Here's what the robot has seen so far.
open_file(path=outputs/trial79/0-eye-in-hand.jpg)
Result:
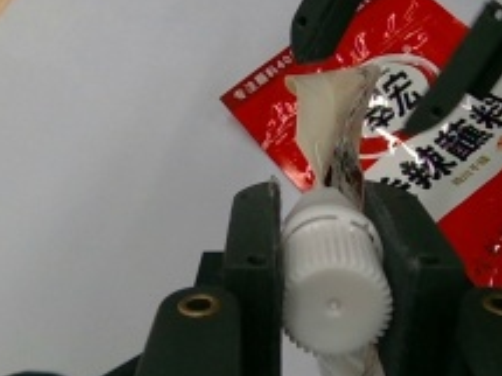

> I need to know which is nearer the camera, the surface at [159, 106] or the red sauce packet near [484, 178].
the red sauce packet near [484, 178]
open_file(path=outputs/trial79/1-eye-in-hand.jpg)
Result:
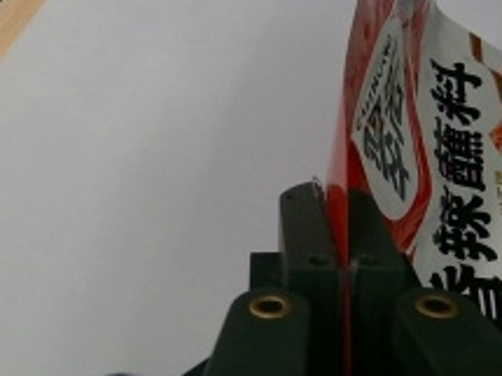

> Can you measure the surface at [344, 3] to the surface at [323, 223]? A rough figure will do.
approx. 284 millimeters
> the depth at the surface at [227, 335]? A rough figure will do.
approx. 67 millimeters
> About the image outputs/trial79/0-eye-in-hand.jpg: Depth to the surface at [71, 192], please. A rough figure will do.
approx. 346 millimeters
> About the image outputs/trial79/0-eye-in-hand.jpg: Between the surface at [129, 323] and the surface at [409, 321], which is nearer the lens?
the surface at [409, 321]
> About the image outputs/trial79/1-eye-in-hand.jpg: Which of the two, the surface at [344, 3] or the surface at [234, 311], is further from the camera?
the surface at [344, 3]
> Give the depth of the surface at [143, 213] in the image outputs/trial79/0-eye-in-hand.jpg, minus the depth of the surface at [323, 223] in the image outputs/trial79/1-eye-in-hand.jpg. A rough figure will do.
230 millimeters
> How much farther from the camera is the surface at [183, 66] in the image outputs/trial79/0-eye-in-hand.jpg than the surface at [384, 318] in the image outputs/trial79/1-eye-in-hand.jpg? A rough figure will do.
298 millimeters
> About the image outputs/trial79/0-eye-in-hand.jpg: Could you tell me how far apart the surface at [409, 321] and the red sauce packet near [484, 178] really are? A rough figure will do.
approx. 228 millimeters
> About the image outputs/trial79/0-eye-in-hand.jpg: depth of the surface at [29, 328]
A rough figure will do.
approx. 307 millimeters
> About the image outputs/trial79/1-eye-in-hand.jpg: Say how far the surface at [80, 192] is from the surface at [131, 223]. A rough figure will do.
approx. 49 millimeters
